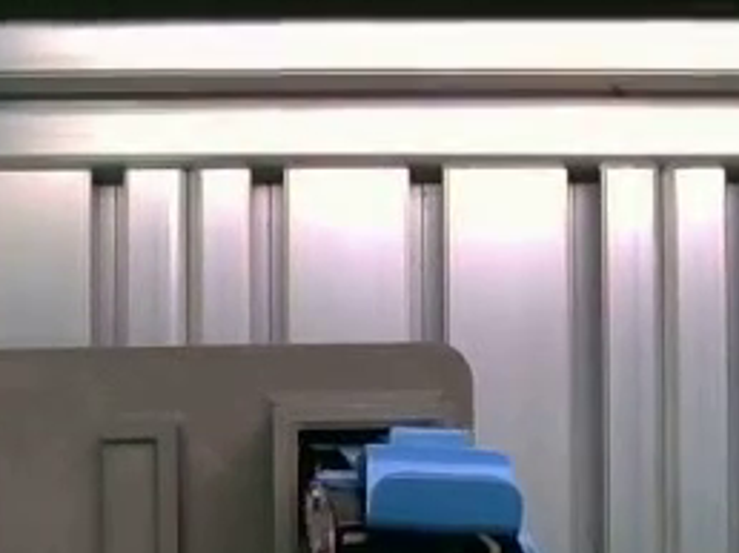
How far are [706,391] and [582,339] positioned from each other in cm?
3.3

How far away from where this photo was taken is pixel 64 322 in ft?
0.912

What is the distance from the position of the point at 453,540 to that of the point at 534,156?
0.570 feet

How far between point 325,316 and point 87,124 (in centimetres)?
7.6

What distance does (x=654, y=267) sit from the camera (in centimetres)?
28.9

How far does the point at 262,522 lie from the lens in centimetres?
26.7

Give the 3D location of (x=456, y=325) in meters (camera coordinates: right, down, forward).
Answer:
(0.022, 0.012, 0.284)

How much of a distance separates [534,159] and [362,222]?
1.81 inches

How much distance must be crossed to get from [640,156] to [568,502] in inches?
3.50

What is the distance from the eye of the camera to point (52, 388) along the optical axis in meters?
0.268

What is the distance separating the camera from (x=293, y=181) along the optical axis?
28.5cm

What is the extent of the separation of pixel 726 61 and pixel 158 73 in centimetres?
14.2

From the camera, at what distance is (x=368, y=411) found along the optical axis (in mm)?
259

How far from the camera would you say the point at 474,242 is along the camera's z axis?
0.940ft

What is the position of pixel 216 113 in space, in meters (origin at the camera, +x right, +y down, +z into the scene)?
(-0.038, -0.040, 0.286)

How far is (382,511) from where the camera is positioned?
128mm

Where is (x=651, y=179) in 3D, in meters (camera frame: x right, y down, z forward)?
(0.071, -0.024, 0.291)

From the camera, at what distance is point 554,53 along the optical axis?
0.953 ft
